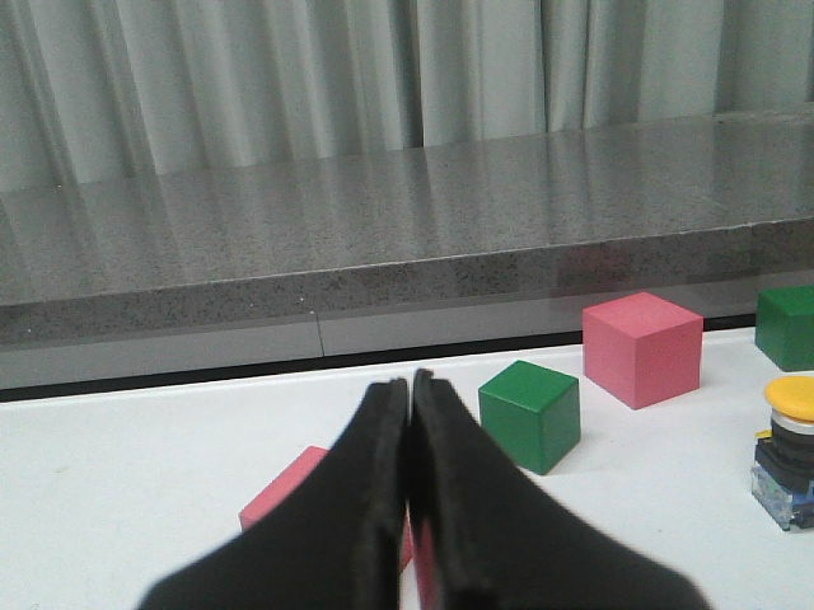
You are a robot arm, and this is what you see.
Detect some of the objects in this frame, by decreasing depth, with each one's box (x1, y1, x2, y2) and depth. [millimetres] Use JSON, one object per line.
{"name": "gray curtain", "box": [0, 0, 814, 191], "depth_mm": 1107}
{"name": "green cube", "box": [755, 285, 814, 371], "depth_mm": 473}
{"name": "red cube", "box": [583, 292, 703, 409], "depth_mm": 445}
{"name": "green cube", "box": [478, 361, 580, 474], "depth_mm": 392}
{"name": "red cube", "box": [239, 446, 328, 531], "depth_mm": 338}

